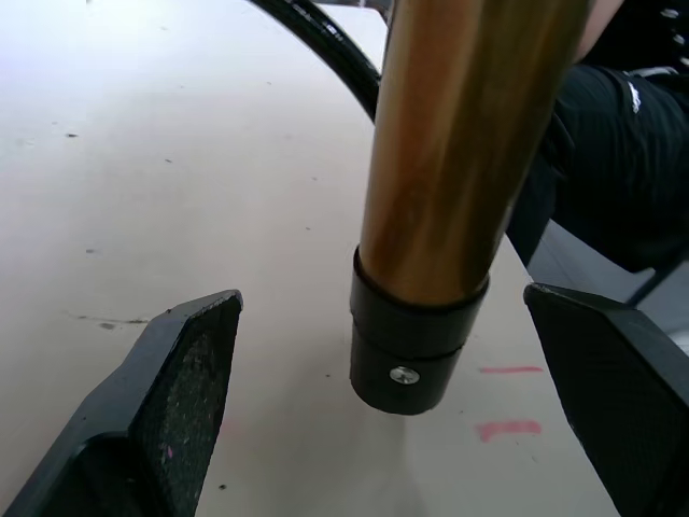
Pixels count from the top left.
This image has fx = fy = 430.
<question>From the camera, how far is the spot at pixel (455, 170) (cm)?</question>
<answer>about 6.4 cm</answer>
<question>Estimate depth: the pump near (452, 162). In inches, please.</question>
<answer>about 2.5 in</answer>
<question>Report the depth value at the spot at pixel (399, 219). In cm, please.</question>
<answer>about 6.9 cm</answer>
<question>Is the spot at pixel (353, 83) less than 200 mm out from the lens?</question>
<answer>yep</answer>
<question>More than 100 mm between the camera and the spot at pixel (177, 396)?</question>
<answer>nope</answer>
